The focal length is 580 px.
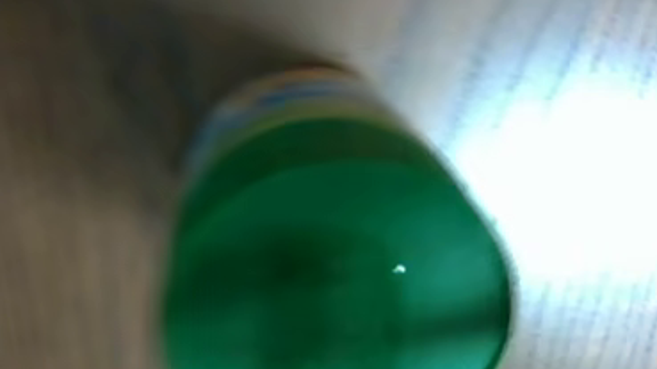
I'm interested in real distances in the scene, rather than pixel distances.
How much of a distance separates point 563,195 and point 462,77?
0.056 metres

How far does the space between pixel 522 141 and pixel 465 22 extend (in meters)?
0.043

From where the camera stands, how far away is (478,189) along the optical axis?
0.191 m

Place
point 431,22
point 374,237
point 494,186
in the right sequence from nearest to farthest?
1. point 374,237
2. point 431,22
3. point 494,186

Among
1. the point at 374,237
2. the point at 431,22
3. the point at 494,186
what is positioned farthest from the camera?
the point at 494,186

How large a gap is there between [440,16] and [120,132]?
0.327 feet

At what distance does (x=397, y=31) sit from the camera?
0.170 metres

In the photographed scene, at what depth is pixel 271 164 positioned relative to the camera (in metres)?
0.099

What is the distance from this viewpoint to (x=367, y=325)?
10.2cm

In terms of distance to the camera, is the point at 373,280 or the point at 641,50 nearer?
the point at 373,280

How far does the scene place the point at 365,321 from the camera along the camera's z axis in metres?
0.102

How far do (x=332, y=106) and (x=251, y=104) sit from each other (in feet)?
0.100

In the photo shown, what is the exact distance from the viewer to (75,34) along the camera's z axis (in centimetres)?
16.1

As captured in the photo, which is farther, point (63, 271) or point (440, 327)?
point (63, 271)

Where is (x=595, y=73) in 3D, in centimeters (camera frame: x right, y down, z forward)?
(8.3, -3.4, 18.0)

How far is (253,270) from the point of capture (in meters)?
0.098

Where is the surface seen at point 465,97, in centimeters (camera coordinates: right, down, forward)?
(4.2, -2.7, 17.9)

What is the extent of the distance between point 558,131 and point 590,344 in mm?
90

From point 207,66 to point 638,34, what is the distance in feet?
0.428

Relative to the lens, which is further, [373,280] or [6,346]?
[6,346]

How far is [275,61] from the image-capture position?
0.169m

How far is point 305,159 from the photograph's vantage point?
9.8 cm

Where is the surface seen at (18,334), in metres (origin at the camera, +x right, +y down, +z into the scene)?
(-0.104, 0.050, 0.192)
